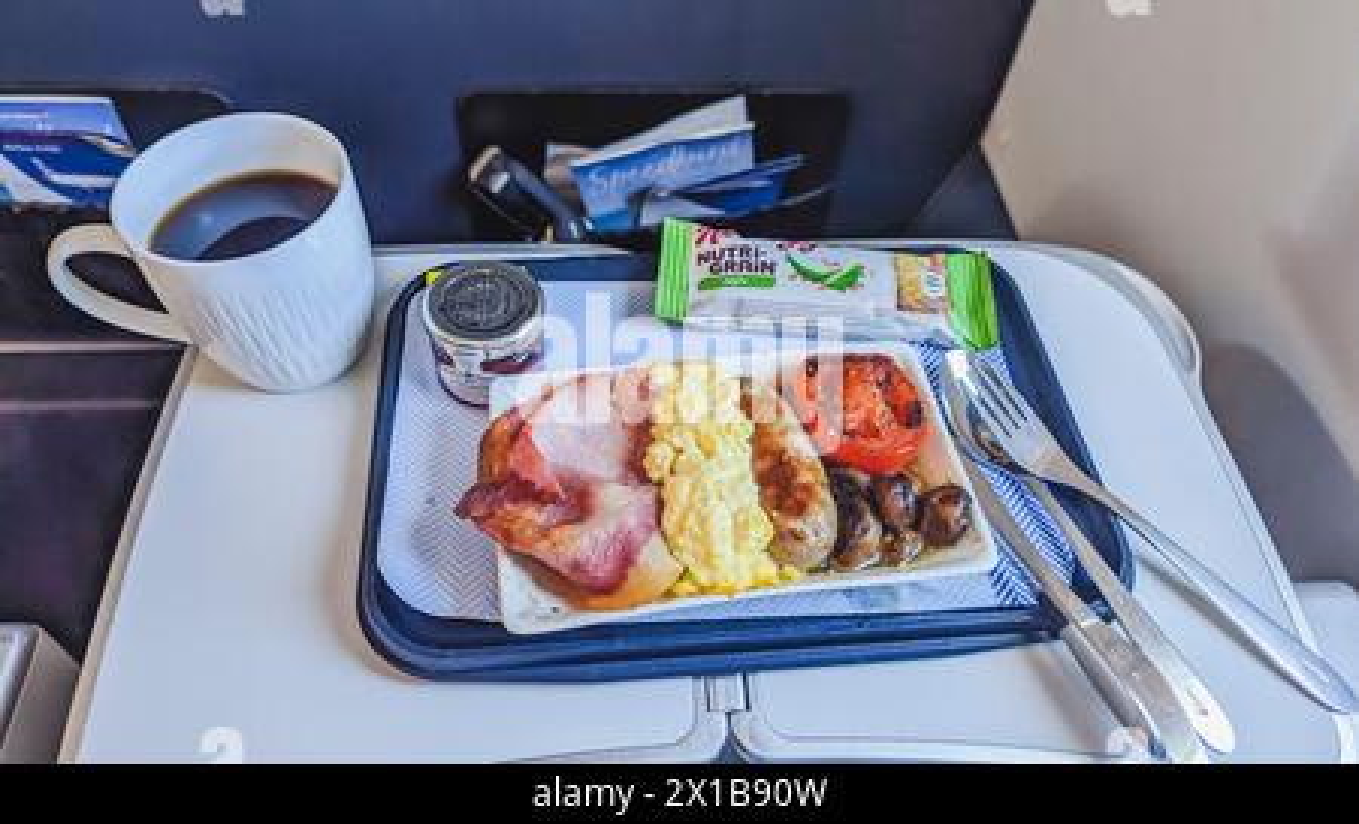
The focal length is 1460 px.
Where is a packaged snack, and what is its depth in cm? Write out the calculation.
Location: (825, 288)
Endpoints: (659, 273), (995, 306)
Size in the image = sqrt((995 - 659)**2 + (306 - 273)**2) = 338 px
Actual size ~ 14.4 cm
Distance = focal length * actual size / size in the image = 1460 * 14.4 / 338 = 62.2 cm
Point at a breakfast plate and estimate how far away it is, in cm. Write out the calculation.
Location: (931, 472)
Endpoints: (502, 556), (961, 466)
Size in the image = sqrt((961 - 502)**2 + (556 - 466)**2) = 468 px
Actual size ~ 17.3 cm
Distance = focal length * actual size / size in the image = 1460 * 17.3 / 468 = 54.0 cm
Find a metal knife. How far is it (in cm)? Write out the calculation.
Location: (1100, 647)
Endpoints: (961, 457), (1194, 762)
Size in the image = sqrt((1194 - 961)**2 + (762 - 457)**2) = 384 px
Actual size ~ 14.0 cm
Distance = focal length * actual size / size in the image = 1460 * 14.0 / 384 = 53.2 cm
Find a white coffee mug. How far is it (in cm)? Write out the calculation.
Location: (246, 291)
Endpoints: (113, 200), (369, 315)
Size in the image = sqrt((369 - 113)**2 + (315 - 200)**2) = 281 px
Actual size ~ 11.0 cm
Distance = focal length * actual size / size in the image = 1460 * 11.0 / 281 = 57.2 cm
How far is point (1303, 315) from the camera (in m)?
0.64
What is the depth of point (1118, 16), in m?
0.72
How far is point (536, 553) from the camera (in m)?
0.54
